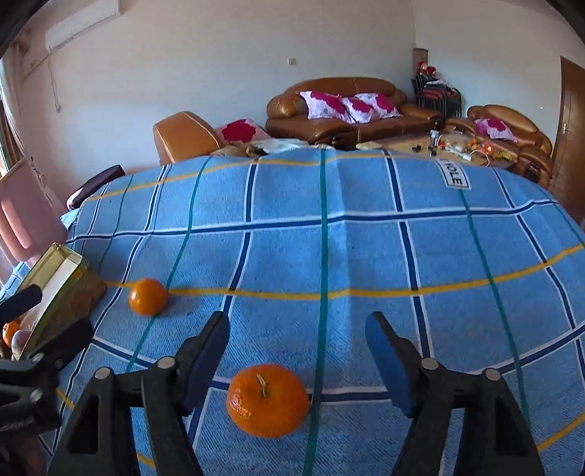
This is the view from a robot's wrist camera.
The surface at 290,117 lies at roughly 2.13 metres from the camera.
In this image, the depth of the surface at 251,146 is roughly 1.48 metres.
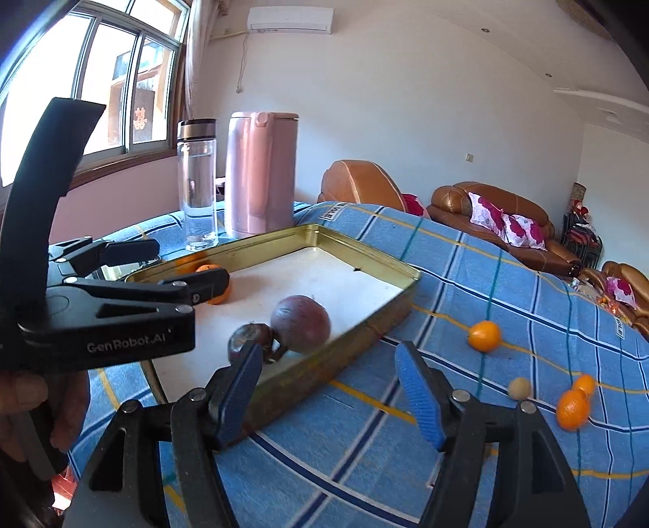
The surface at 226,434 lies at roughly 0.06 metres from the camera.
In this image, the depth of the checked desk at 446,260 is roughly 0.36 metres.
